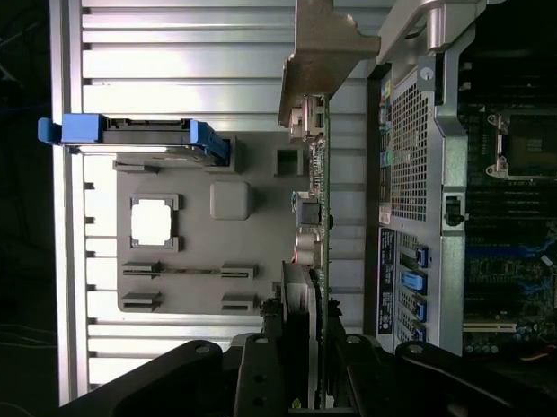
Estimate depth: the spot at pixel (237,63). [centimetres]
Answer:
40 centimetres
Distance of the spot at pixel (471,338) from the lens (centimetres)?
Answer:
39 centimetres
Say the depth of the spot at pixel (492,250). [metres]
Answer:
0.38 metres
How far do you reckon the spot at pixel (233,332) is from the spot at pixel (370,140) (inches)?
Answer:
11 inches
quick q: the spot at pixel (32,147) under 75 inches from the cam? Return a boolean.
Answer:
True
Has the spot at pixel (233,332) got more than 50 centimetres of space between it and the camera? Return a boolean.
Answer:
False
